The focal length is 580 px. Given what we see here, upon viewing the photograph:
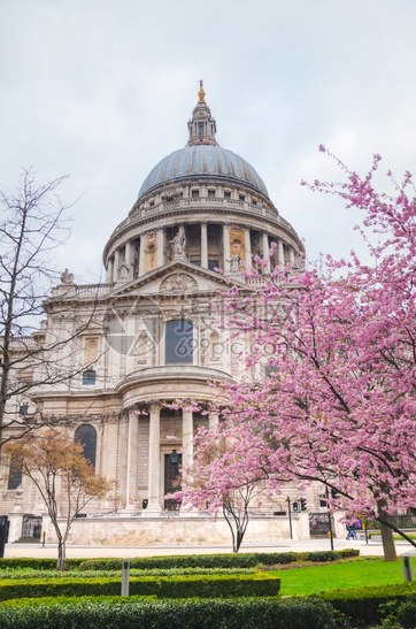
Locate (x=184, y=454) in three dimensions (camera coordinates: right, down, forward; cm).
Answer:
(-153, 912, 3738)

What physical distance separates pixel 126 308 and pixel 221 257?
59.8 feet

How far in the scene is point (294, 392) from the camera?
413 inches

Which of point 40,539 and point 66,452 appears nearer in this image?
point 66,452

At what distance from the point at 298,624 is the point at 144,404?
33.6 meters

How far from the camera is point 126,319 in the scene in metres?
51.0

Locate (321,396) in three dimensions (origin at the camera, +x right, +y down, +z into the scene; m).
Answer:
(1.99, 1.44, 10.16)

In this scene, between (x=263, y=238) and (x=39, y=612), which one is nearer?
(x=39, y=612)

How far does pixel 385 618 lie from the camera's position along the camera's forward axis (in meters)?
11.0

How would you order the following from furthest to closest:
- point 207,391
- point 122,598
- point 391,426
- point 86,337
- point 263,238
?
point 263,238
point 86,337
point 207,391
point 122,598
point 391,426

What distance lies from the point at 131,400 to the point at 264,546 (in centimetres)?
1684

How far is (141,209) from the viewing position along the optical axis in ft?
230

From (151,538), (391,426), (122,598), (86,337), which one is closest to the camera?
(391,426)

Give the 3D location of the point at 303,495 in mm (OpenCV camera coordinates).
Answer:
(7385, 13890, 44290)

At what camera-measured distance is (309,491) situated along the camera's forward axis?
45205mm

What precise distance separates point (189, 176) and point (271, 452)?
6582 centimetres

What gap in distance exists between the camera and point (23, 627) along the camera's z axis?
956cm

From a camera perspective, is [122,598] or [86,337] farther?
[86,337]

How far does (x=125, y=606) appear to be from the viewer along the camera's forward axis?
996cm

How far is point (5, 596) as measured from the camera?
14.8m

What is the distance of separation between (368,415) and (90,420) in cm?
4076

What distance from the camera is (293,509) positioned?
41.5 metres

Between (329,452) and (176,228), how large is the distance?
192 ft
